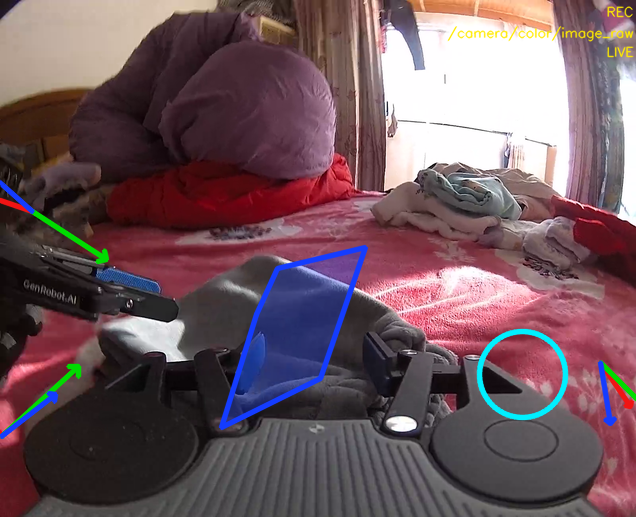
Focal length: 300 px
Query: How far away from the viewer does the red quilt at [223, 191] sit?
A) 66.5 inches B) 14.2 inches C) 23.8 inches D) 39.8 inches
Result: C
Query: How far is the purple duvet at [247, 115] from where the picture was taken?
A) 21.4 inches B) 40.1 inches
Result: A
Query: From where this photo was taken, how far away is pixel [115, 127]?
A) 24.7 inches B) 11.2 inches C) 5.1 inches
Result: A
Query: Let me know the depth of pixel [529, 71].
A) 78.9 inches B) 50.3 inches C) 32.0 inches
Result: A
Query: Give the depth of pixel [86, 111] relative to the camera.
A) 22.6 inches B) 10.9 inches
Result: A
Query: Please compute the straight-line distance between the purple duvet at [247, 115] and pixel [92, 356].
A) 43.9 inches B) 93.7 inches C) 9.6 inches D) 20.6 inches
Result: D
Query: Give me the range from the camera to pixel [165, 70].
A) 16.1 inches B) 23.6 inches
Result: B
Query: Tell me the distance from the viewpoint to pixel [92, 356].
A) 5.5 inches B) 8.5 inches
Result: B
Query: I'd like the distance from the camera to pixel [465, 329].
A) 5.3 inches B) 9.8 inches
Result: B
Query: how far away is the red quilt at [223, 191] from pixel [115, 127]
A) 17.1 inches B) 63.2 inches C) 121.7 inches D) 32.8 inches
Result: A
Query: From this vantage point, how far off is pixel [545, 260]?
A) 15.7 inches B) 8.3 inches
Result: A
